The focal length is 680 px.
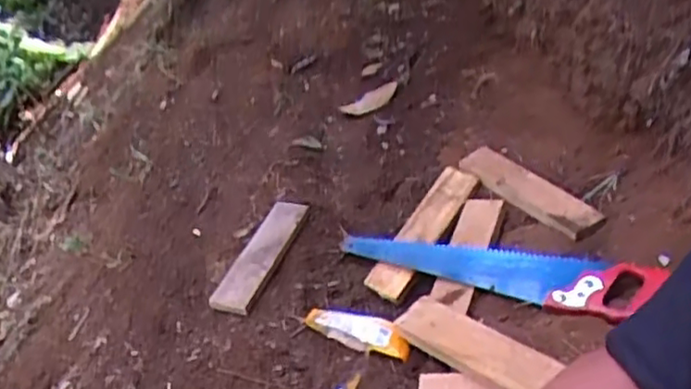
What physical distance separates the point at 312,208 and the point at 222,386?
355 mm

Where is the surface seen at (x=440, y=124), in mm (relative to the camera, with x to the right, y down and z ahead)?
(167, -123, 1190)

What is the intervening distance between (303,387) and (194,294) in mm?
288

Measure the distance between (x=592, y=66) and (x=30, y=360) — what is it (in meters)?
1.121

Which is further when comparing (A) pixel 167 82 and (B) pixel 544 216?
(A) pixel 167 82

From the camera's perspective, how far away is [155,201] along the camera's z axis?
4.487 ft

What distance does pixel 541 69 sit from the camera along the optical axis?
1.103 m

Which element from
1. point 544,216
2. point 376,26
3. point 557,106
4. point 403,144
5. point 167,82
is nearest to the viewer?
point 544,216

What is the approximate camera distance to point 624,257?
879 millimetres

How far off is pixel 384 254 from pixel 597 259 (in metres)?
0.300

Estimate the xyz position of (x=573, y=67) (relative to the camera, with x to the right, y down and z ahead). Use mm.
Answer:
(354, -197, 1047)

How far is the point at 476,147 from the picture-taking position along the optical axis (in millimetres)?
1125

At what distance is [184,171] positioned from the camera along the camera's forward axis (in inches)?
54.76

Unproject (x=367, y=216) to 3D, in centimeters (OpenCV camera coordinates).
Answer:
(3.6, 3.6, 112.9)

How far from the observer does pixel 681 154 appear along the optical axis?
36.13 inches

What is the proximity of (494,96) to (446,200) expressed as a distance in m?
0.241

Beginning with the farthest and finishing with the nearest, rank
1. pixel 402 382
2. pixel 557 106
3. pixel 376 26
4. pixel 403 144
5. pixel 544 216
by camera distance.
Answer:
pixel 376 26, pixel 403 144, pixel 557 106, pixel 544 216, pixel 402 382

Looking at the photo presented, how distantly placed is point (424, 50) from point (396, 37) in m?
0.062

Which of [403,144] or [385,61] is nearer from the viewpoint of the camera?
[403,144]

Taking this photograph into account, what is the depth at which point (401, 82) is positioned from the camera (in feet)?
4.309

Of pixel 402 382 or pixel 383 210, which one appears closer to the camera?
pixel 402 382

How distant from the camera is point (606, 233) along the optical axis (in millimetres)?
919

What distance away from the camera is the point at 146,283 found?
1.157 metres
